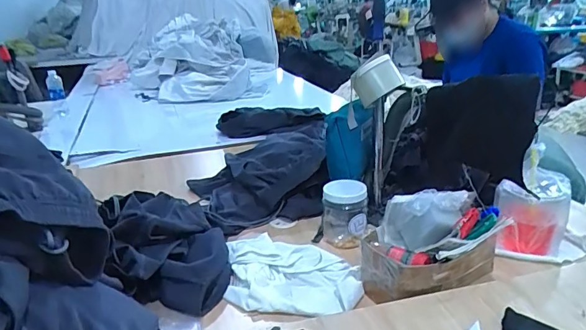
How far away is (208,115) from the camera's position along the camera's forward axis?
231.8 centimetres

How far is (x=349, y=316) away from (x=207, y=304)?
265 mm

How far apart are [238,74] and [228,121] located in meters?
0.539

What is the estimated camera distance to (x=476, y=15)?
1.467 metres

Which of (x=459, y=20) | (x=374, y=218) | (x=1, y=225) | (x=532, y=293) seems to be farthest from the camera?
(x=459, y=20)

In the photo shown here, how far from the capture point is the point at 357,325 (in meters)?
0.634

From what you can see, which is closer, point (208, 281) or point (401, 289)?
point (401, 289)

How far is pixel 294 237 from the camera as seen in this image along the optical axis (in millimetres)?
1014

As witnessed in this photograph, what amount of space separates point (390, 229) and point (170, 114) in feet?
6.520

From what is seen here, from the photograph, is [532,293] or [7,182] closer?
[7,182]

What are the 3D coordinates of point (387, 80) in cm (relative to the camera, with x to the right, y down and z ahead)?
(19.5, -17.3, 89.0)

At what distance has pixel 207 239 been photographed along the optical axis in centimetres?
82.4

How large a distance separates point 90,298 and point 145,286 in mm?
234

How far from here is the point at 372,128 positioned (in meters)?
0.967

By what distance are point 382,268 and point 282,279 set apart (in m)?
0.186

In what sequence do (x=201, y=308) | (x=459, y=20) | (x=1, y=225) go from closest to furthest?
(x=1, y=225) → (x=201, y=308) → (x=459, y=20)

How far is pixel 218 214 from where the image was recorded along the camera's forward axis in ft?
3.312

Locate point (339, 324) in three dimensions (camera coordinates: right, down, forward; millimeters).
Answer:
(68, 235, 636)

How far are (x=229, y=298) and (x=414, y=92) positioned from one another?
0.524 meters

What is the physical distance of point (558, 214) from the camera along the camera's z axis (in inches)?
32.09

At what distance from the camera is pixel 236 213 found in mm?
1022

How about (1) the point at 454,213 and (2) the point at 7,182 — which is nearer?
(2) the point at 7,182

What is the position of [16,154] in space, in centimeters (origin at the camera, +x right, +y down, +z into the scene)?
(-34.7, -1.4, 54.2)
